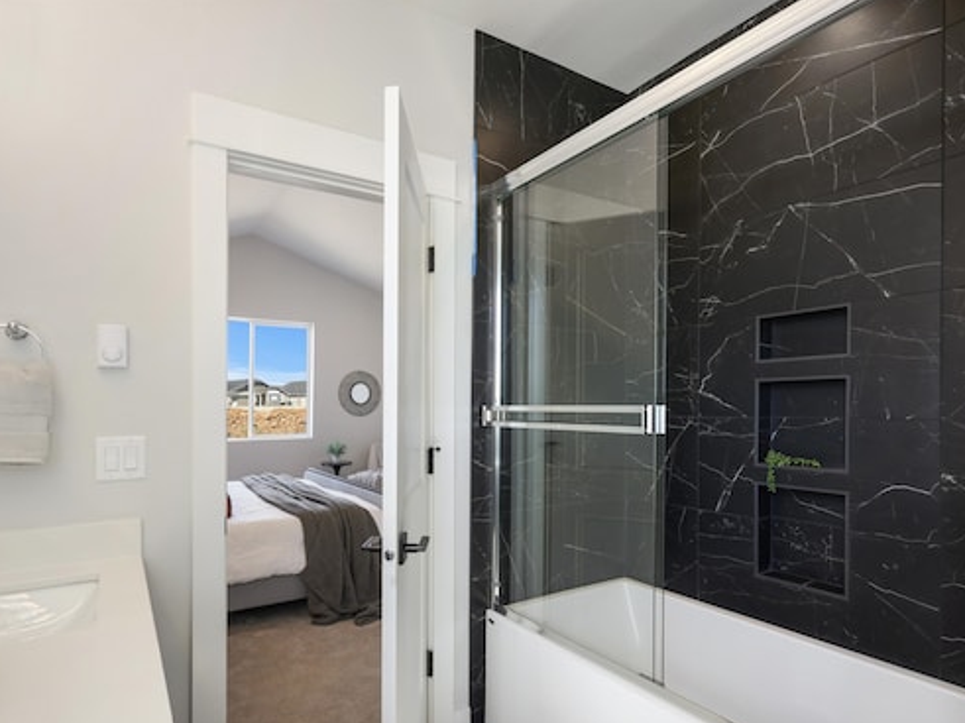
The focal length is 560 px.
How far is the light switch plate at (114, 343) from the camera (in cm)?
149.9
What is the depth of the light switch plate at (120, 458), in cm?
151.7
